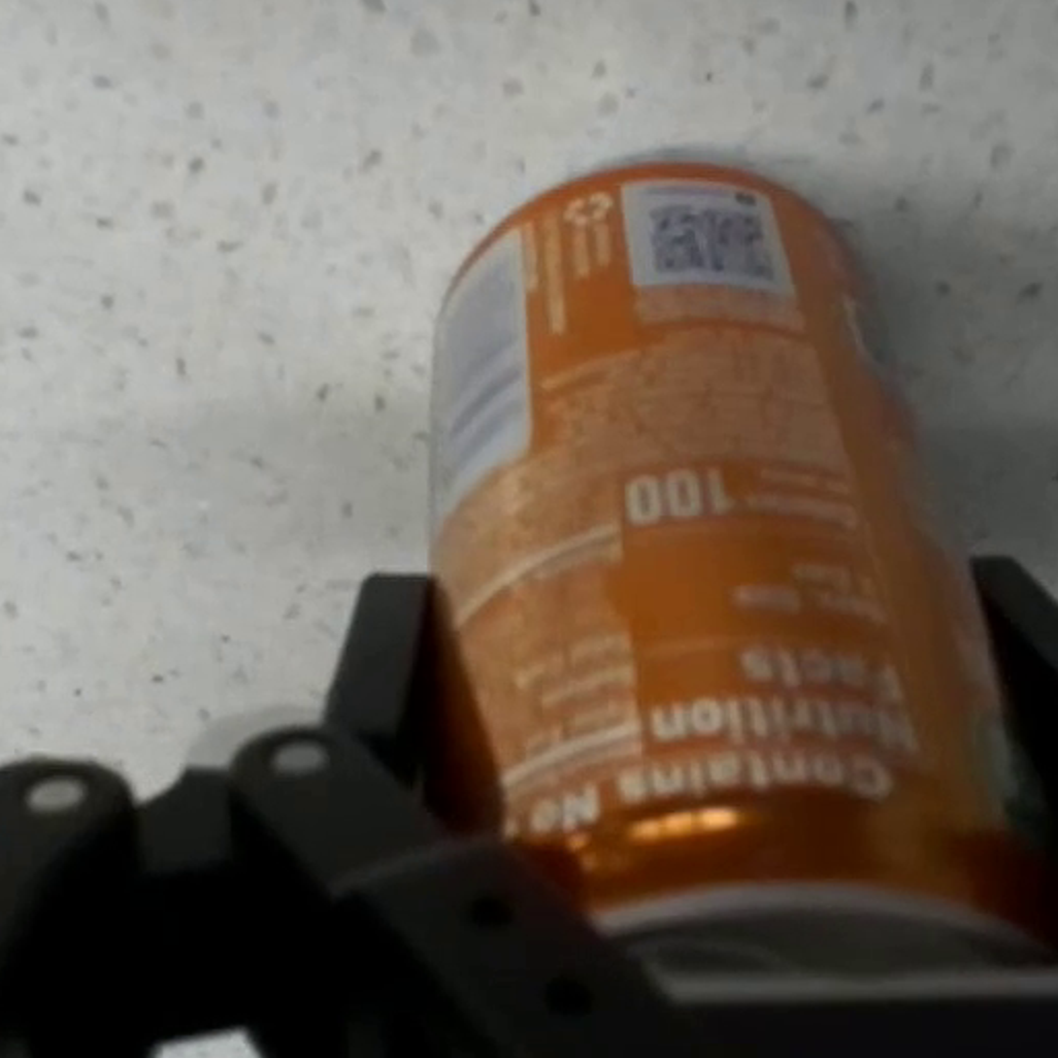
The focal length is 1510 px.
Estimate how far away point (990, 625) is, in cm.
15.1
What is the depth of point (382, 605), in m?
0.157
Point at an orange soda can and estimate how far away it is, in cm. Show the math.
Location: (685, 440)
Endpoints: (437, 651), (935, 534)
Apparent size = √((935 − 437)² + (651 − 534)²) = 512 px
Physical size ≈ 5.0 cm
Depth = focal length × physical size / apparent size = 1510 × 5.0 / 512 = 14.7 cm
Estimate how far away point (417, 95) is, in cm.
18.2
